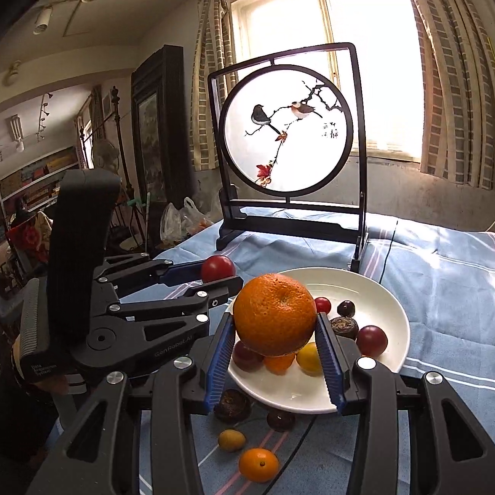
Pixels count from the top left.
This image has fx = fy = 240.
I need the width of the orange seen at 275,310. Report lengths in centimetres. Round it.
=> Roughly 4 cm.
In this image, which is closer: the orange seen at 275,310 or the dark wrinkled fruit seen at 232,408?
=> The orange.
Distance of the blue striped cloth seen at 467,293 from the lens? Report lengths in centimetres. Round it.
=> Roughly 32 cm.
